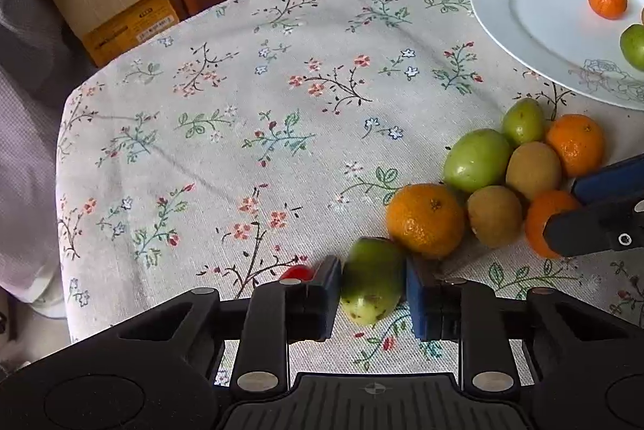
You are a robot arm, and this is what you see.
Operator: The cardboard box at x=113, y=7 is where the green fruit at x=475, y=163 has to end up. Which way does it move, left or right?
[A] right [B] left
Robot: B
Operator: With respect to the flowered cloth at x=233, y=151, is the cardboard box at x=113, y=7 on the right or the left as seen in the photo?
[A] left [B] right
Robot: A
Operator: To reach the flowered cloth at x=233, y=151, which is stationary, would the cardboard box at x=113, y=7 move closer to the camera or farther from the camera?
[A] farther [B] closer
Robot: B
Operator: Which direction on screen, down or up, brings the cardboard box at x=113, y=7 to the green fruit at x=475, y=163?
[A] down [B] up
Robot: A
